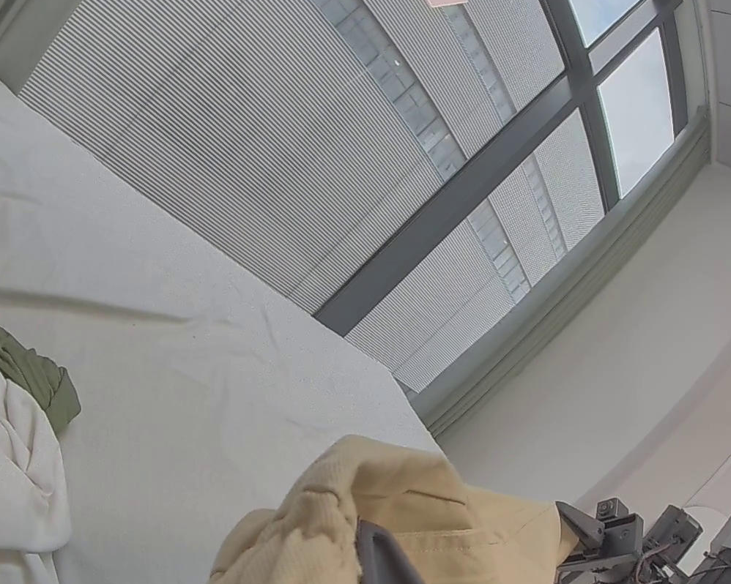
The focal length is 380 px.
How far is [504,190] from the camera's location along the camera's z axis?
5.258 feet

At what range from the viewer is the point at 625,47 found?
56.34 inches

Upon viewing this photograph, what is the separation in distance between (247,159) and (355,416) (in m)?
0.871

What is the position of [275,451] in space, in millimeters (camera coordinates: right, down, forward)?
(-130, 231, 509)

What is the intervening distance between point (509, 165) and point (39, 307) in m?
1.587

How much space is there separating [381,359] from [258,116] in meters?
1.162

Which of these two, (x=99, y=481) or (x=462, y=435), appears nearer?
(x=99, y=481)

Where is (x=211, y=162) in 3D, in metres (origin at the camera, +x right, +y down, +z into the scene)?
(-0.483, -0.420, 1.128)

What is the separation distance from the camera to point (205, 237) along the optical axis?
4.042 feet

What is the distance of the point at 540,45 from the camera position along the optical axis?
1409 millimetres

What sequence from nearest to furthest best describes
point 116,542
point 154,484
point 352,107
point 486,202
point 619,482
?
point 116,542
point 154,484
point 352,107
point 486,202
point 619,482

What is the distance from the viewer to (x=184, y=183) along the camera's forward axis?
43.89 inches

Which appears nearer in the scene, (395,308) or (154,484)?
(154,484)

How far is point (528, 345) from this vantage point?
1977mm

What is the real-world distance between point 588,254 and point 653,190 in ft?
2.018

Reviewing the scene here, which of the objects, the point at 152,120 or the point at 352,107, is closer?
the point at 152,120

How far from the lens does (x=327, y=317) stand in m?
1.571

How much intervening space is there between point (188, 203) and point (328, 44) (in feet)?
2.236

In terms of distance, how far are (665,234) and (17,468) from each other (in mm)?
2814

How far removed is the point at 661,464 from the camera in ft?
6.193

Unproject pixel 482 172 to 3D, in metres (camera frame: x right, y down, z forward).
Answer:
(0.478, -0.492, 1.506)

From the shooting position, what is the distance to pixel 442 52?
1.274m

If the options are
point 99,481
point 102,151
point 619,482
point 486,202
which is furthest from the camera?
point 619,482
